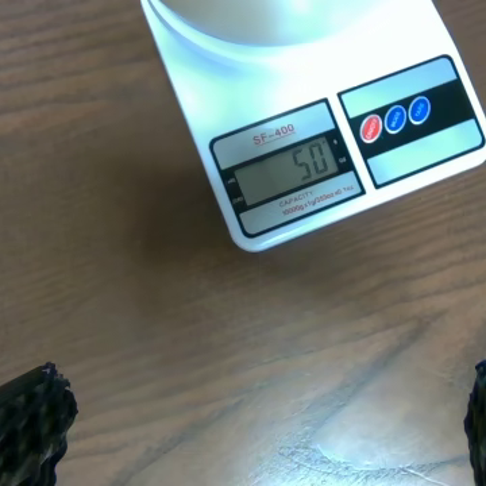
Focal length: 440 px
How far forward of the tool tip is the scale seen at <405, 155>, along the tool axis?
~6.3 in.
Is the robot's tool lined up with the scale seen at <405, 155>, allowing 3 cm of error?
No.
